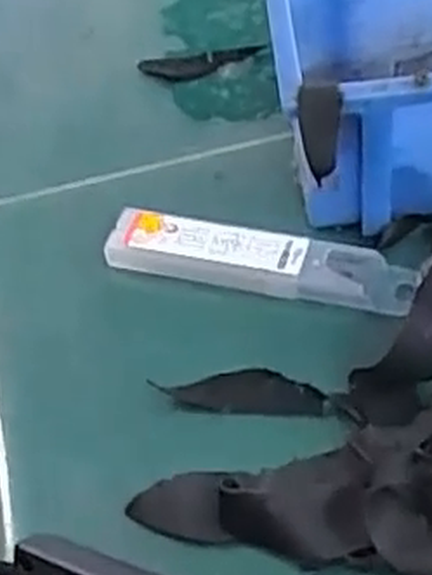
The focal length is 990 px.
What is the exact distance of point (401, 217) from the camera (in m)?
0.40

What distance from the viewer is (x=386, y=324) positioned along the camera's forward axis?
1.243ft

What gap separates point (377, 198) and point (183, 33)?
6.69 inches

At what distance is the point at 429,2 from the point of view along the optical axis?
44.9cm

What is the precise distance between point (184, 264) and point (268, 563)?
126 millimetres

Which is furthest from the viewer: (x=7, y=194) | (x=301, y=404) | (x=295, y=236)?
(x=7, y=194)

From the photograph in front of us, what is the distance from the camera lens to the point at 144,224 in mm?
410

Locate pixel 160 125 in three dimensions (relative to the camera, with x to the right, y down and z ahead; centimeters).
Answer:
(-2.6, -7.6, 46.6)

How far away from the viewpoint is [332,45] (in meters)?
0.47

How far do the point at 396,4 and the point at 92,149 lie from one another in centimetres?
15.4

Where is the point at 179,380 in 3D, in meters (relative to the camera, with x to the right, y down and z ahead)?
(-0.013, 0.034, 0.371)

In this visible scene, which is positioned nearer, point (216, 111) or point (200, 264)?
point (200, 264)

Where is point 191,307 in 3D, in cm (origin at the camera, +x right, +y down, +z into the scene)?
(-0.9, 0.8, 39.6)

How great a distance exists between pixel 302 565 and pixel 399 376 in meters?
0.08

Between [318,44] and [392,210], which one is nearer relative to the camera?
[392,210]

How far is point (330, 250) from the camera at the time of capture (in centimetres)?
39.3

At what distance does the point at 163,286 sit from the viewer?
1.322 ft

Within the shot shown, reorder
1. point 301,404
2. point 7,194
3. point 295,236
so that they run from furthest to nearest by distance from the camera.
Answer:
point 7,194
point 295,236
point 301,404

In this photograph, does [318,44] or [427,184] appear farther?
[318,44]

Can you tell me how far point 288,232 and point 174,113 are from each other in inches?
4.22

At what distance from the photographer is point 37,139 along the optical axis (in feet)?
1.53

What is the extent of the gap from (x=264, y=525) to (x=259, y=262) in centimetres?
11.1

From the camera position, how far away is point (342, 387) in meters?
0.36
